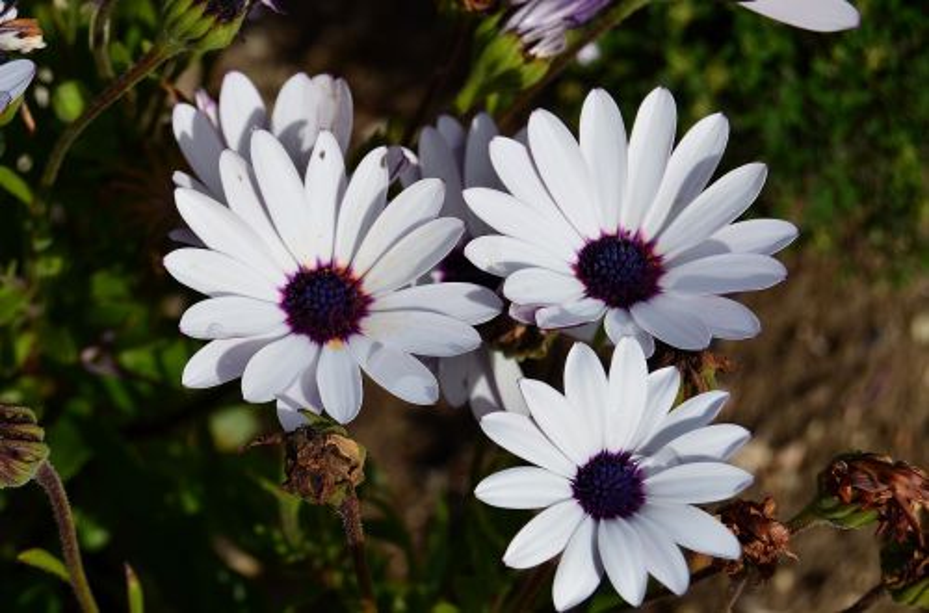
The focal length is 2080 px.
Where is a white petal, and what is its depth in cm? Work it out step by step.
Position in the image: (604, 155)
Edges: (599, 90), (612, 231)
Span in pixels = √((612 - 599)² + (231 - 90)²) = 142 px
Actual span ≈ 2.7 cm
Distance = focal length · actual span / span in pixels = 2080 · 2.7 / 142 = 39.5 cm
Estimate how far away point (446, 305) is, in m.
0.382
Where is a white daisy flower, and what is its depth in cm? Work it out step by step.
Position in the image: (322, 283)
Edges: (184, 220), (478, 335)
Span in pixels = √((478 - 184)² + (335 - 220)²) = 316 px
Actual span ≈ 5.8 cm
Distance = focal length · actual span / span in pixels = 2080 · 5.8 / 316 = 38.2 cm
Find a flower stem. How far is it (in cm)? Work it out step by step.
Position in the image: (99, 108)
Edges: (39, 197), (162, 45)
Span in pixels = √((162 - 39)² + (197 - 45)²) = 196 px
Actual span ≈ 3.7 cm
Distance = focal length · actual span / span in pixels = 2080 · 3.7 / 196 = 39.3 cm
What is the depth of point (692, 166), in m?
0.395
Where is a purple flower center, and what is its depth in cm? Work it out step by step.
Position in the image: (324, 303)
Edges: (281, 298), (366, 309)
Span in pixels = √((366 - 281)² + (309 - 298)²) = 86 px
Actual span ≈ 1.6 cm
Distance = focal length · actual span / span in pixels = 2080 · 1.6 / 86 = 38.7 cm
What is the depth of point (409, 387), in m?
0.370
